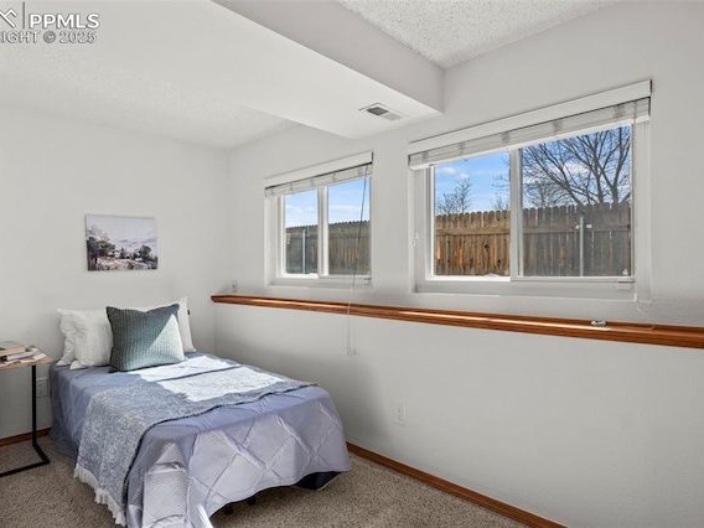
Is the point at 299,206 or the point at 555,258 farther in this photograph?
the point at 299,206

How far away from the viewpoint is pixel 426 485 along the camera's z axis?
250 cm

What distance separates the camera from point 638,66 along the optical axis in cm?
199

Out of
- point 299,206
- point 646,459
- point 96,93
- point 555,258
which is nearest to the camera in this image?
point 646,459

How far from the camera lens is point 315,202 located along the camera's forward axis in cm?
366

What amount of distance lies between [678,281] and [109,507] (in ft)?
8.99

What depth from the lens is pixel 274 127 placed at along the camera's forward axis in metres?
3.67

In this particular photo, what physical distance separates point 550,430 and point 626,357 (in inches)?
19.5

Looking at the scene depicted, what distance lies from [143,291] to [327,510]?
8.07 ft

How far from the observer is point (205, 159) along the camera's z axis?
4.18 m

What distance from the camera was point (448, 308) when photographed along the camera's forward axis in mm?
2637

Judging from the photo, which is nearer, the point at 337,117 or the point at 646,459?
the point at 646,459

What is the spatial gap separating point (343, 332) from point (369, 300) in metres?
0.28

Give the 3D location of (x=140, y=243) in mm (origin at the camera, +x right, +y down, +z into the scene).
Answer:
(-1805, -174, 3724)

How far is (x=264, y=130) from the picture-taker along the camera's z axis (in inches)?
148

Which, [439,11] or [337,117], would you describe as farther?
[337,117]

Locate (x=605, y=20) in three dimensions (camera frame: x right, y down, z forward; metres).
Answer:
(1.17, -1.13, 2.07)

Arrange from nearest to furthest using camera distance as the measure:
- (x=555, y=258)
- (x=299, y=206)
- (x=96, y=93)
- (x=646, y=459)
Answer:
(x=646, y=459) < (x=555, y=258) < (x=96, y=93) < (x=299, y=206)

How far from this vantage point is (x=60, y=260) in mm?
3305

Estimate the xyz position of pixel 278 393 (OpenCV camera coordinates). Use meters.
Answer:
(-0.42, 0.74, 2.51)

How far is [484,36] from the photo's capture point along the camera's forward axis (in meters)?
2.31

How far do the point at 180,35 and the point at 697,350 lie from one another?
7.78 feet

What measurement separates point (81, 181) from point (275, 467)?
2.71m
